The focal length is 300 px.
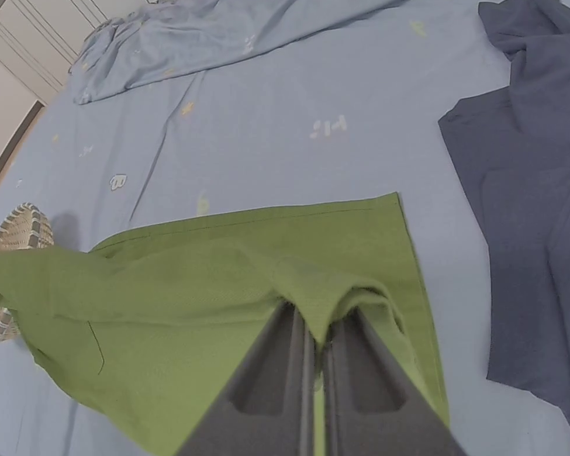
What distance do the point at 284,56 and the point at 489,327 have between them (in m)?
0.50

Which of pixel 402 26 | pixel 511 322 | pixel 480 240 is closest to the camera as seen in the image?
pixel 511 322

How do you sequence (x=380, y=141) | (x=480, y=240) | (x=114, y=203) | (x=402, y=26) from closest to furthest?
1. (x=480, y=240)
2. (x=380, y=141)
3. (x=402, y=26)
4. (x=114, y=203)

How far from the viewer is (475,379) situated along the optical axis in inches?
8.56

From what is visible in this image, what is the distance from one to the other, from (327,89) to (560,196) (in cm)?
32.5

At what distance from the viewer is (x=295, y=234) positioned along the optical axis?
0.33 meters

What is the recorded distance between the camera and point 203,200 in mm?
416

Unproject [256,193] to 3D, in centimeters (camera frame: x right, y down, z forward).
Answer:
(-3.6, -4.3, 38.3)

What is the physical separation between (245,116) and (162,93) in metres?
0.28

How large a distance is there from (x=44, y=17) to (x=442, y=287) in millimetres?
1943

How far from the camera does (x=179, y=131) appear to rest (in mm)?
509

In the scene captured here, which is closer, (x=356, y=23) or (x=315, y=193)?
(x=315, y=193)

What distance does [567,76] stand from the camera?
0.22 metres

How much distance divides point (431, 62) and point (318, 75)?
172 millimetres

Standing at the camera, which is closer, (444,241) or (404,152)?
(444,241)

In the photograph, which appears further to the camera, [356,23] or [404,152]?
[356,23]

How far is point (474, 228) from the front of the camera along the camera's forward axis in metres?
0.26

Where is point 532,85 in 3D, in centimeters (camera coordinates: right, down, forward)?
(27.9, -14.2, 24.5)

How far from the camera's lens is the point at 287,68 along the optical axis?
1.503ft

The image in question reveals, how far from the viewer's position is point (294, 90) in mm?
428

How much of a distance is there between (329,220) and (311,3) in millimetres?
417

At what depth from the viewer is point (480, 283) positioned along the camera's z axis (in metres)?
0.24

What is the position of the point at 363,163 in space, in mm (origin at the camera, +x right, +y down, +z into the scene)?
(90, -71, 334)
